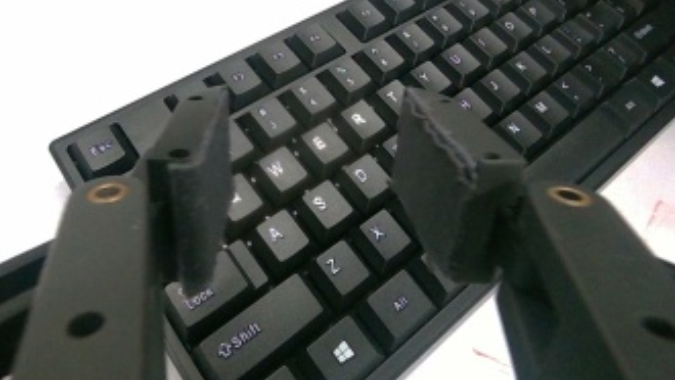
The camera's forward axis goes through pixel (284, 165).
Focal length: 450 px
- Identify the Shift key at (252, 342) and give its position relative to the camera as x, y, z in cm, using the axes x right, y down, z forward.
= (-0.9, 5.1, 12.7)
